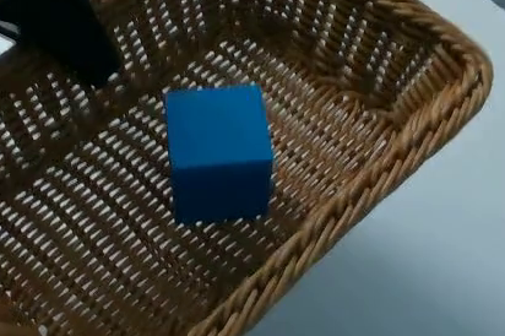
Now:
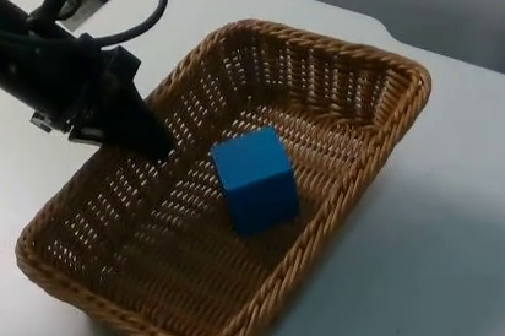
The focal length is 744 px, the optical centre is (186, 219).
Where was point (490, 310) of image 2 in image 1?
out of view
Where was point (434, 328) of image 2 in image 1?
out of view
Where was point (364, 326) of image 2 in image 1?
out of view
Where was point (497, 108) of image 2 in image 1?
out of view
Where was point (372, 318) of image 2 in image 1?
out of view
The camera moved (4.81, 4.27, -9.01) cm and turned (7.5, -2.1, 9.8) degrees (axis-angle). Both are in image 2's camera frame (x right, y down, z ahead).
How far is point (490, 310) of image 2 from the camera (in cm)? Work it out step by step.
Same point in image 1: out of view, so can't triangulate
Estimated depth ~ 51.7 cm
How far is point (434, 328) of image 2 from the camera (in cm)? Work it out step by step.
Same point in image 1: out of view, so can't triangulate
Estimated depth ~ 51.0 cm
